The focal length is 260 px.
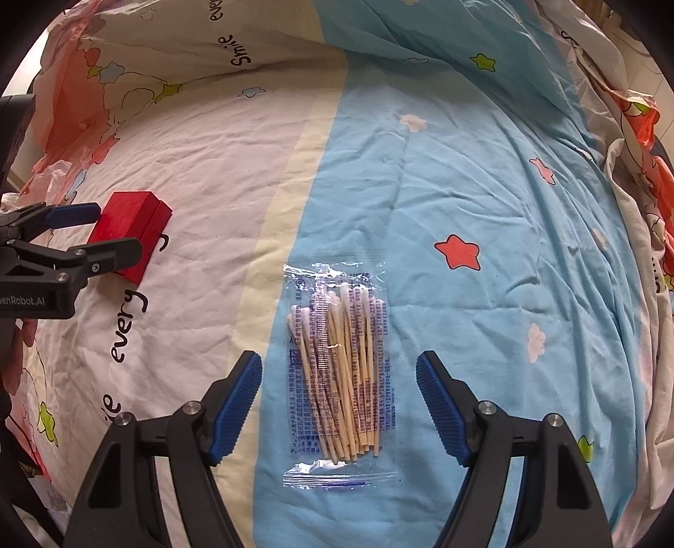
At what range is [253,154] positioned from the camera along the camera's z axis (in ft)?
0.66

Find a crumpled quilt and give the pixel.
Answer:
[632, 177]

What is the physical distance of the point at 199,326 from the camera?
154 mm

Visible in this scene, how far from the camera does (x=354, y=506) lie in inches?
4.48

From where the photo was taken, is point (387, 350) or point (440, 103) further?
point (440, 103)

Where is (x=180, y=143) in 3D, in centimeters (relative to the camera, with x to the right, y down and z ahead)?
(-17.6, -16.2, 21.6)

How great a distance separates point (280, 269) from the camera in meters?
0.16

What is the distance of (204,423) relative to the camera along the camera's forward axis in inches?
2.69

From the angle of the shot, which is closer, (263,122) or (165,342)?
(165,342)

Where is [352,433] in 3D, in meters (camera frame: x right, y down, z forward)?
(0.008, 0.080, 0.126)

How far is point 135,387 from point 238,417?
12.8cm

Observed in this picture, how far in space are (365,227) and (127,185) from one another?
0.27 meters

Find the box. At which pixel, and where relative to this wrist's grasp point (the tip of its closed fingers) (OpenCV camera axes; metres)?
(130, 227), offset (-0.157, -0.082, 0.014)

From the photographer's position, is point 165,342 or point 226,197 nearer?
point 165,342

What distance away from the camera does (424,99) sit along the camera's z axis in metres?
0.22

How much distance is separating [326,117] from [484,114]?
0.589 ft

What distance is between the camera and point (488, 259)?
0.529ft

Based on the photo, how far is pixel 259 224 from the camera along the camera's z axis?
17.6cm
